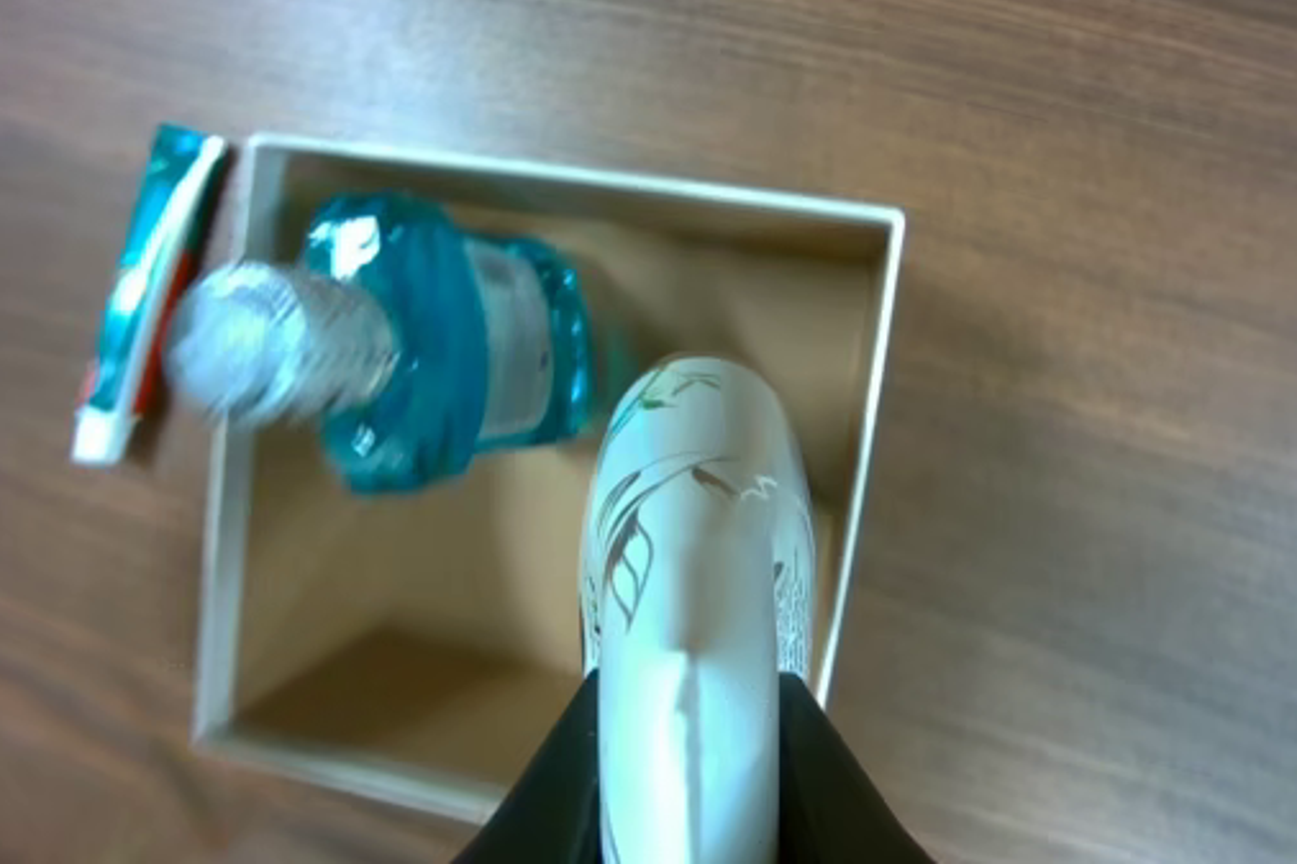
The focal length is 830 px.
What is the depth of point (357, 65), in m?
0.33
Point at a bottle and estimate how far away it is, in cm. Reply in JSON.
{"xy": [408, 337], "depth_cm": 19.7}
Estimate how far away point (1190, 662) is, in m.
0.30
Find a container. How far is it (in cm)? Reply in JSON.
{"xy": [388, 649], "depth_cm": 33.4}
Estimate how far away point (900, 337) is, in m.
0.31
